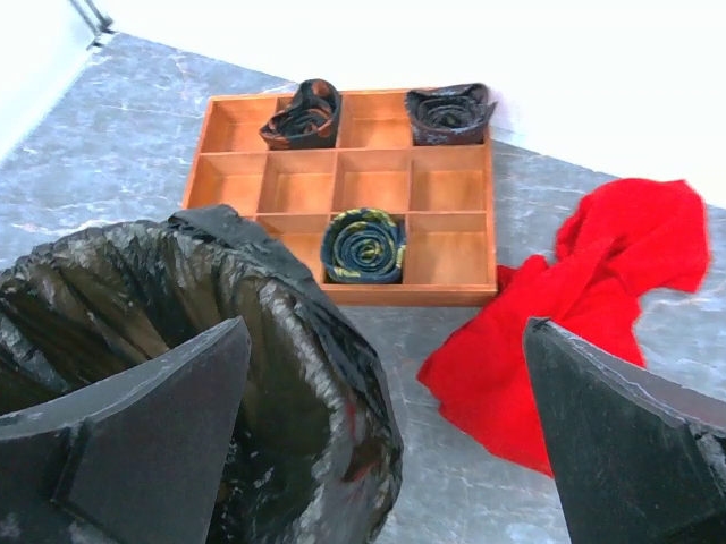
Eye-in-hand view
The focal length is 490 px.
Taking depth into account, pixel (225, 448) and pixel (636, 231) are 50.1 centimetres apart.
Taking depth into account, pixel (448, 219) and pixel (336, 149) are 15.4 centimetres apart.
Taking depth into account, pixel (241, 380) and pixel (678, 168) are 56.7 centimetres apart.
From the camera's viewpoint, the closer of pixel (225, 448) and pixel (298, 349) is pixel (225, 448).
The camera sees pixel (448, 219) at a depth of 51.9 centimetres.
From the viewpoint of this photo, pixel (241, 380) is 14.5 centimetres away.
